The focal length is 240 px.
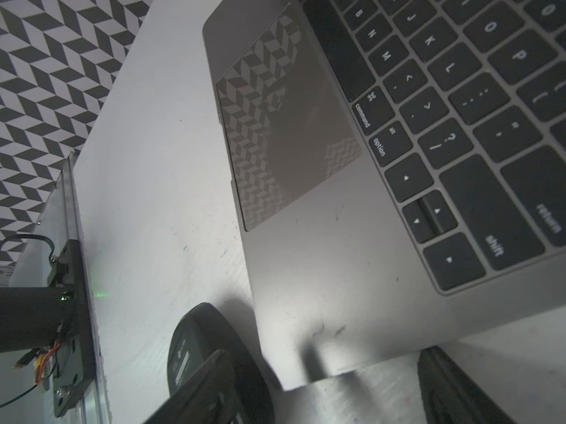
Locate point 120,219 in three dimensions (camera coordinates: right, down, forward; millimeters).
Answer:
(-186, 8, 287)

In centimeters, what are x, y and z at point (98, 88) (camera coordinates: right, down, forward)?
(-32.0, -20.2, 44.6)

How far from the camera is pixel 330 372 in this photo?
102 millimetres

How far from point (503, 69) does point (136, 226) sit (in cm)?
30.2

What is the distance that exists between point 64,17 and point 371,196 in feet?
1.730

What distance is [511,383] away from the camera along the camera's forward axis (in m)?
0.075

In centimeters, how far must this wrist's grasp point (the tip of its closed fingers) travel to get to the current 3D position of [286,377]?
3.1

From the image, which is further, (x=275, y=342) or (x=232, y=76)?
(x=232, y=76)

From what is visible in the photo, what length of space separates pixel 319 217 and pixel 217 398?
0.081 m

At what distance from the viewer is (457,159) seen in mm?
90

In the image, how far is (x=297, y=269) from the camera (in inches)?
4.83

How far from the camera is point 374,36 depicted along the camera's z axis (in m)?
0.125

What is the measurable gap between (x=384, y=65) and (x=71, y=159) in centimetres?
58.4

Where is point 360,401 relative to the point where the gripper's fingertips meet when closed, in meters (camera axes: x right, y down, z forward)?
(0.027, 0.027, 0.009)

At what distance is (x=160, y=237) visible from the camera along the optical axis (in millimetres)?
228

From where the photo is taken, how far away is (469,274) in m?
0.080

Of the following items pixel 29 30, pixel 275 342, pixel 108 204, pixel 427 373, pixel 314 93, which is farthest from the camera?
pixel 29 30

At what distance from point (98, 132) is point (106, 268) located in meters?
0.270

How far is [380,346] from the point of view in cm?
9.2

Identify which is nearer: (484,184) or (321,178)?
(484,184)

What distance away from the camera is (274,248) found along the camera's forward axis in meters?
0.135

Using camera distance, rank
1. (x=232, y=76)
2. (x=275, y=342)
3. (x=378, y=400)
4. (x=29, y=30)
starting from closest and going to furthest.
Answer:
(x=378, y=400) → (x=275, y=342) → (x=232, y=76) → (x=29, y=30)

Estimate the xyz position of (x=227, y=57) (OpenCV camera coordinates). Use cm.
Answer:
(-4.5, -11.8, 20.2)

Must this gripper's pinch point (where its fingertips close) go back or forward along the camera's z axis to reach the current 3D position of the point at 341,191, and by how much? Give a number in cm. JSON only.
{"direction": "forward", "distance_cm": 2.4}

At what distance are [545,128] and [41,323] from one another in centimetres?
43.2

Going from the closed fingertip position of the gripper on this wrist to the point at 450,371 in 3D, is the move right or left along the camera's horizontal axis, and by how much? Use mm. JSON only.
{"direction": "right", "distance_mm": 44}
